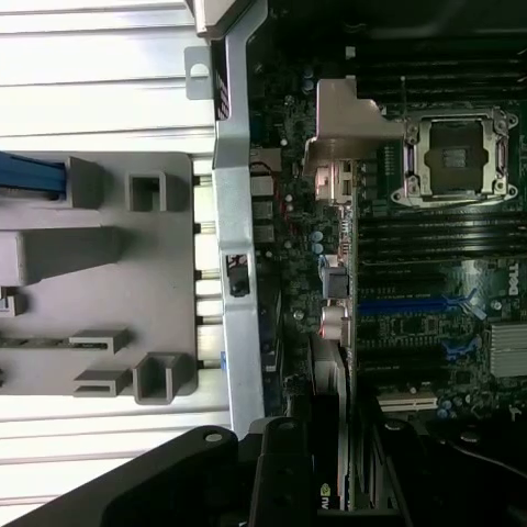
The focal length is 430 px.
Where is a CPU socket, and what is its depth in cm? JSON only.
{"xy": [456, 147], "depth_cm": 33.9}
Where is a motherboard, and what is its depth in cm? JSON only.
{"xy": [453, 253], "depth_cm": 35.0}
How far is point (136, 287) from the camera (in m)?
0.364
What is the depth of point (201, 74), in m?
0.204
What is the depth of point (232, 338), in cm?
20.4
